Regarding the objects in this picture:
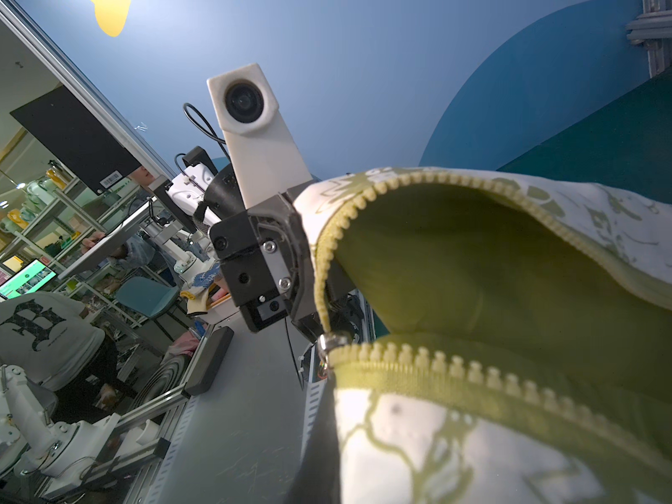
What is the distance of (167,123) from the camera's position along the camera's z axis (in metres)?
0.62

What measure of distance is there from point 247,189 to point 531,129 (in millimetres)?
695

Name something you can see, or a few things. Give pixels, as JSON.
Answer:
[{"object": "small metal slider", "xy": [330, 341]}, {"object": "olive-green toothed zipper", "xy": [454, 362]}]

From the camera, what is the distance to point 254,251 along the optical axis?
6.53 inches

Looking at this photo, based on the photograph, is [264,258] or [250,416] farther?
[250,416]

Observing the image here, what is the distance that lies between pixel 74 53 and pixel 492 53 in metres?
0.84

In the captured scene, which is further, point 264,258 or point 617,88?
point 617,88

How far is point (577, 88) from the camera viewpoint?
1.853ft

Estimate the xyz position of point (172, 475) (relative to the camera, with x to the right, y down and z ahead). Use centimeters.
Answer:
(-32.2, 40.9, 58.3)

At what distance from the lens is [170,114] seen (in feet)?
2.01

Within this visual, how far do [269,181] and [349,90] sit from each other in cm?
50.1

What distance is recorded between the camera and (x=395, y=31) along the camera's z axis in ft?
1.73

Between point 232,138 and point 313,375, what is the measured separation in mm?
465

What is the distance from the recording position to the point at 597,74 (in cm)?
55.0

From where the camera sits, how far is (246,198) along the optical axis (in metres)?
0.17

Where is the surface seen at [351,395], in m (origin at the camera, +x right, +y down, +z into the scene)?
(0.004, 0.031, 0.068)

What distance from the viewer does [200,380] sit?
704mm

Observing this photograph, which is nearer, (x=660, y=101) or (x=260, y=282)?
(x=260, y=282)
